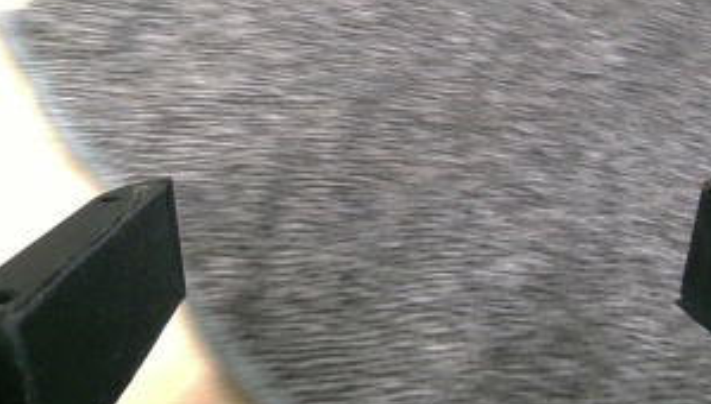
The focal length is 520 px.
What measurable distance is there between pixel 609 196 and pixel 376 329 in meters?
0.071

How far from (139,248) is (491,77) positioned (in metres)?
0.111

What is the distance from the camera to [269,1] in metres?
0.160

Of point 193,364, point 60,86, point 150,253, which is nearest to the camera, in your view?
point 150,253

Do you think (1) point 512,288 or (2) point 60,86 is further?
(2) point 60,86

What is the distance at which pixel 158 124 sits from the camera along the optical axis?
0.140m

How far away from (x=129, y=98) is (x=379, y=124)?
6.9 cm

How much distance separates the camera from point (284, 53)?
0.152 metres

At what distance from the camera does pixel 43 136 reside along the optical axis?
13.8 centimetres

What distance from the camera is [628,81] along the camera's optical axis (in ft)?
0.489

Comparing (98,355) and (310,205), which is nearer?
(98,355)

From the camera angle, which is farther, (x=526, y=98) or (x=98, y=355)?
(x=526, y=98)

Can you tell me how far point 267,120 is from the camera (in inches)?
5.58

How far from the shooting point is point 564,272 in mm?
125

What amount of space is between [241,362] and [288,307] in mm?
15

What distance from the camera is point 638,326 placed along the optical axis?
0.119 meters

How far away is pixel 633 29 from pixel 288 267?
0.431ft

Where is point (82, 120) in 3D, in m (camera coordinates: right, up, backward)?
(-0.073, 0.022, -0.140)

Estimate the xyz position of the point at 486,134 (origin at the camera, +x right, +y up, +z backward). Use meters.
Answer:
(0.037, 0.019, -0.141)

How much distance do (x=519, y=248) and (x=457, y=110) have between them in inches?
1.69

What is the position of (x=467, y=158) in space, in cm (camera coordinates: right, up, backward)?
(3.0, 1.2, -13.8)

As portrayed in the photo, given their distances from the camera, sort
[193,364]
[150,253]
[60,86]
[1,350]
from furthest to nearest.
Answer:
[60,86]
[193,364]
[150,253]
[1,350]

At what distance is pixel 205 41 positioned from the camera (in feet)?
0.501
